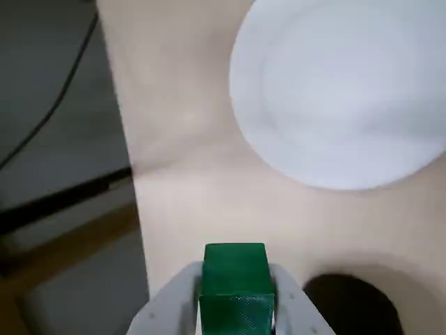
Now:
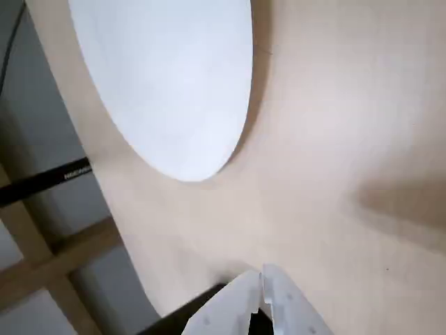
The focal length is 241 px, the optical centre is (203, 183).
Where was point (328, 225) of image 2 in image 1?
[443, 224]
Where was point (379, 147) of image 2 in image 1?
out of view
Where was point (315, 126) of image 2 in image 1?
out of view
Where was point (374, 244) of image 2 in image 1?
out of view
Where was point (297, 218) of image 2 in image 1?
[420, 222]
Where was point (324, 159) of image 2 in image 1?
out of view
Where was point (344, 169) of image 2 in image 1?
out of view
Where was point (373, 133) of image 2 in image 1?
out of view
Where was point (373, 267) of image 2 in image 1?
out of view
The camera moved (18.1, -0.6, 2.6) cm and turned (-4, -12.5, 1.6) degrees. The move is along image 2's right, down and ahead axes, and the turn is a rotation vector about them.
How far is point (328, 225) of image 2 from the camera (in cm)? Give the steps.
In image 1: (443, 224)
Lens distortion: too large to triangulate
Estimated depth ≈ 13.2 cm
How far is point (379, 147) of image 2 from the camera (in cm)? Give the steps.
In image 1: out of view, so can't triangulate
Estimated depth ≈ 10.2 cm
